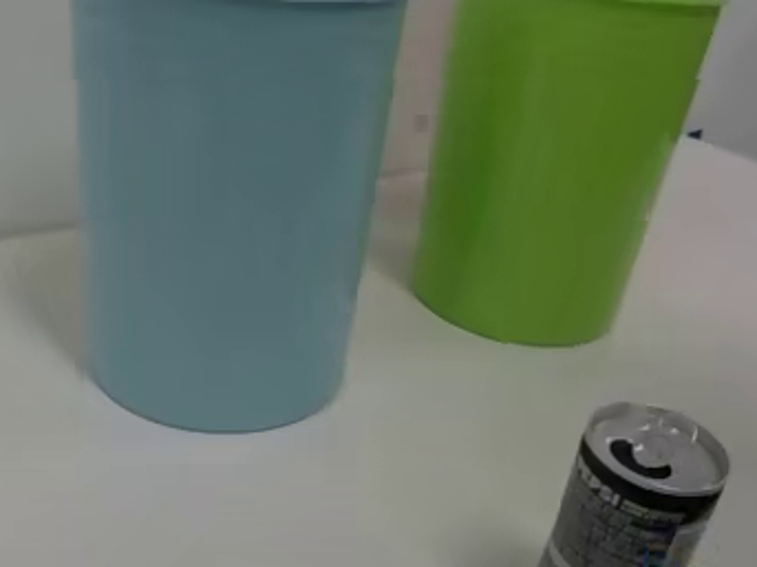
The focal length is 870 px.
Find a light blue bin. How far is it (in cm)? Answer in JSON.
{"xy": [232, 177], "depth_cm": 38.3}
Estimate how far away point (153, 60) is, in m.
0.359
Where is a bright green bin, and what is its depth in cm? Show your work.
Location: (557, 146)
Edge pixels: (437, 118), (670, 159)
Size in pixels = √((670 - 437)² + (159 - 118)²) = 237 px
Physical size ≈ 14.7 cm
Distance = focal length · physical size / size in pixels = 870 · 14.7 / 237 = 54.0 cm
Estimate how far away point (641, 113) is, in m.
0.502
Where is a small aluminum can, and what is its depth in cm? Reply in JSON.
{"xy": [621, 541], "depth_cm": 31.1}
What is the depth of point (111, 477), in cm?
42.8
